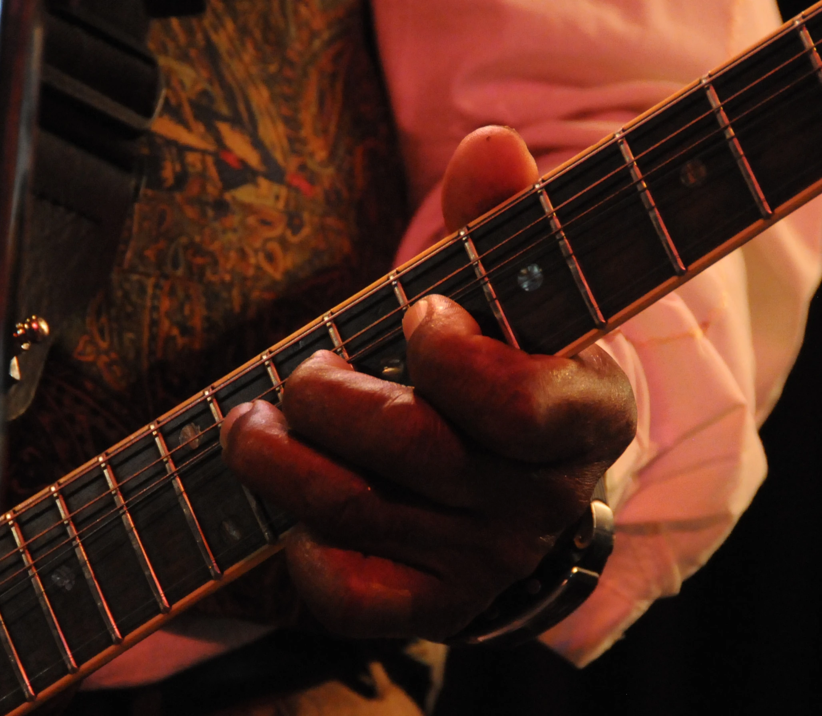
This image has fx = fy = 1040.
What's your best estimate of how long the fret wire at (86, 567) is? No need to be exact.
Somewhere around 2 inches.
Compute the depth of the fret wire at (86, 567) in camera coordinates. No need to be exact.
About 13 inches from the camera.
